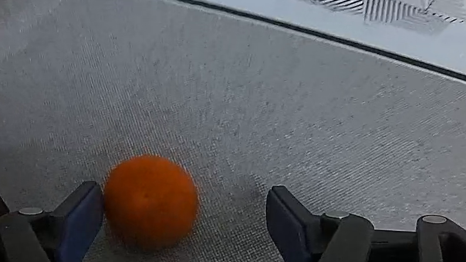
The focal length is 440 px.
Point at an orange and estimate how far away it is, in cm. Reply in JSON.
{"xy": [151, 198], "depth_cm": 15.9}
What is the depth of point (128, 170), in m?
0.167
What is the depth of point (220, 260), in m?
0.172
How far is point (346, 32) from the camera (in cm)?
24.5
